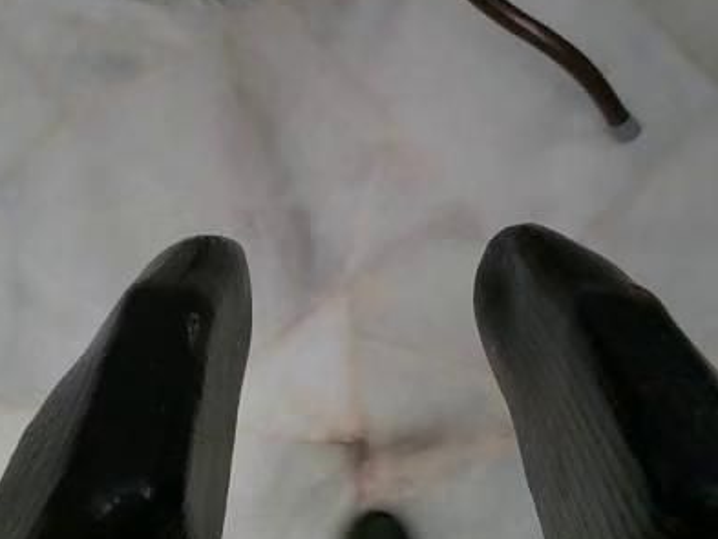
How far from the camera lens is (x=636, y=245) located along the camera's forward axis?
0.784 meters

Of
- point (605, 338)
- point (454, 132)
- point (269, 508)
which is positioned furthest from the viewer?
point (454, 132)

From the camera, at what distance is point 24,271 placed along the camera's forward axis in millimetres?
716

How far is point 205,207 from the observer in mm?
741

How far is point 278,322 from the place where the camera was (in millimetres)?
710

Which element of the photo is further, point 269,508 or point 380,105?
point 380,105

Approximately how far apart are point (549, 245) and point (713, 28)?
34.04 inches

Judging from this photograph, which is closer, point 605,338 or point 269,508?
point 605,338

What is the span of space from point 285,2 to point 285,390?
424 millimetres

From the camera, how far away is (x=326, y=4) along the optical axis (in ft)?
2.646

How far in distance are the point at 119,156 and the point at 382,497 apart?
0.427 m

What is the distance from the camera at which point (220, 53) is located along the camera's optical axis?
0.788m

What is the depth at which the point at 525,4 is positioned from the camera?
81.8 cm

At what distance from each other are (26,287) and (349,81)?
0.394 metres

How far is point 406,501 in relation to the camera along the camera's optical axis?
0.678 metres

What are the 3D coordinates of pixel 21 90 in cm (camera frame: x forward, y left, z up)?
(77.2, 36.9, 19.5)

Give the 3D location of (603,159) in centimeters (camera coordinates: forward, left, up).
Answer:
(79.7, -26.0, 11.8)

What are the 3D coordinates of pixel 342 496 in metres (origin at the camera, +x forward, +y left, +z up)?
(0.676, 0.016, -0.201)

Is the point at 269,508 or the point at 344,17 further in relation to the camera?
the point at 344,17

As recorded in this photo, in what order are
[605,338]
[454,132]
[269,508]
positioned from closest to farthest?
[605,338] → [269,508] → [454,132]

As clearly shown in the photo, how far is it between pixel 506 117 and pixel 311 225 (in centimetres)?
24.4

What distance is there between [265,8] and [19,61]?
0.279 metres

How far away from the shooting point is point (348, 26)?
2.635ft
